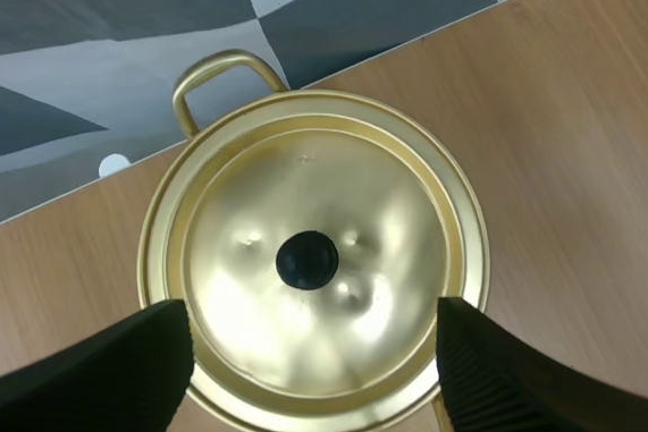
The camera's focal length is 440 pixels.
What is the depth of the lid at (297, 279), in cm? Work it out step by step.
Physical size ≈ 17.2 cm
Opposite edges: (241, 429), (367, 98)
Size in pixels = √((367 - 241)² + (429 - 98)²) = 354 px
Distance = focal length × physical size / size in pixels = 440 × 17.2 / 354 = 21.4 cm
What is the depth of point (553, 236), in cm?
28.8
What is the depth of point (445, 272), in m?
0.22
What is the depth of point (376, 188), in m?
0.23
